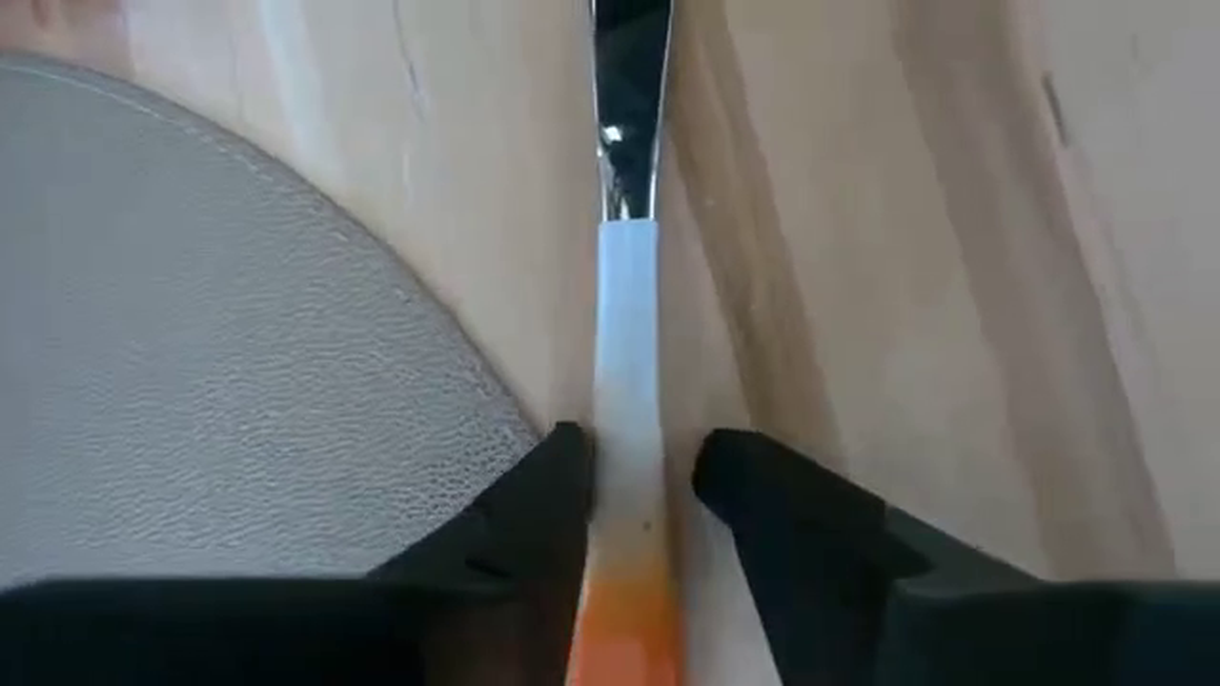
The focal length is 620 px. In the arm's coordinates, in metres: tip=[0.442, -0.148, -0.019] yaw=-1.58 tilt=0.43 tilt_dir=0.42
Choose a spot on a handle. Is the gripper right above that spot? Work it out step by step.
Handle: pixel (630, 448)
Where the gripper would land: (664, 442)
Gap right in the picture ≈ -0.004 m
Gap up in the picture ≈ 0.002 m
Picture right, in the arm's axes = (cos(yaw), sin(yaw)) = (cos(-1.58), sin(-1.58)) = (-0.009, -1.000)
Picture up, in the arm's axes = (-sin(yaw), cos(yaw)) = (1.000, -0.009)
Move = gap right · picture right + gap up · picture up = -0.004 · (-0.009, -1.000) + 0.002 · (1.000, -0.009) = (0.002, 0.004) m
Goal = tip + move = (0.442, -0.148) + (0.002, 0.004) = (0.444, -0.144) m
Distance to move = √(0.002² + 0.004²) = 0.004 m
Lined up (within 0.02 m)? 0.004 < 0.02, so yes
